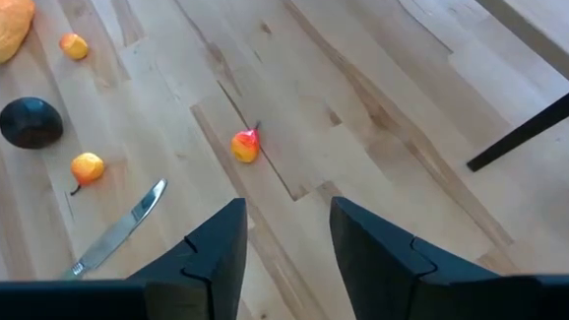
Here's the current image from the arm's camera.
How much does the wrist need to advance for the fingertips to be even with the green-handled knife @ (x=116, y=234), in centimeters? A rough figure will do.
In the pointing direction, the distance still to close between the jaws and the green-handled knife @ (x=116, y=234) is 18cm.

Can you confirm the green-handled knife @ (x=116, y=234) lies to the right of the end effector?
no

